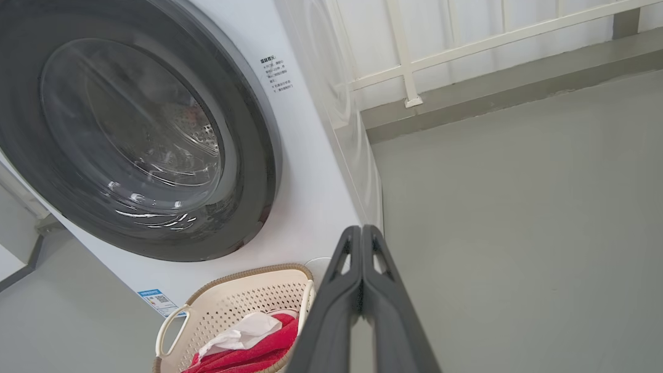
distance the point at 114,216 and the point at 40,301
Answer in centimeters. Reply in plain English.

The point at 114,216 and the point at 40,301 are 109.8 centimeters apart.

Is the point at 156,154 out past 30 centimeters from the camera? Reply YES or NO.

YES.

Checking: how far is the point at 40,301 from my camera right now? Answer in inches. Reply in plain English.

The depth of the point at 40,301 is 49.0 inches.

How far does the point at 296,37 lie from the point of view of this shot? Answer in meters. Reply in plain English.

The camera is separated from the point at 296,37 by 0.446 meters.

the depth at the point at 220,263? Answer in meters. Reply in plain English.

Measured from the camera, the point at 220,263 is 0.659 meters away.

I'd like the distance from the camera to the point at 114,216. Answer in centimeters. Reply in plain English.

From where the picture was taken, the point at 114,216 is about 59.9 centimeters away.

